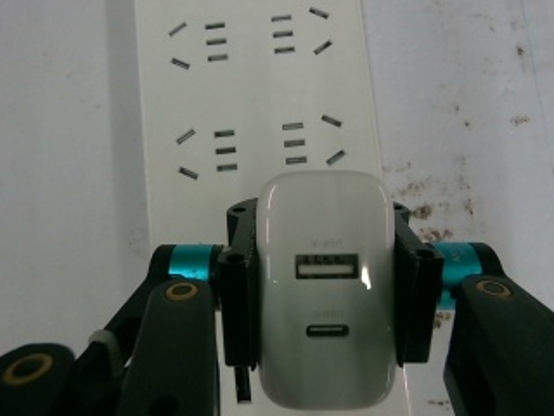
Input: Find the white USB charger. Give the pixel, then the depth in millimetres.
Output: (324, 290), 83 mm
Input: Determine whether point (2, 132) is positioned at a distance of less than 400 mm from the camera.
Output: Yep
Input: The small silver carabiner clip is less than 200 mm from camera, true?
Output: No small silver carabiner clip in this image
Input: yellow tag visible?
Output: Nope
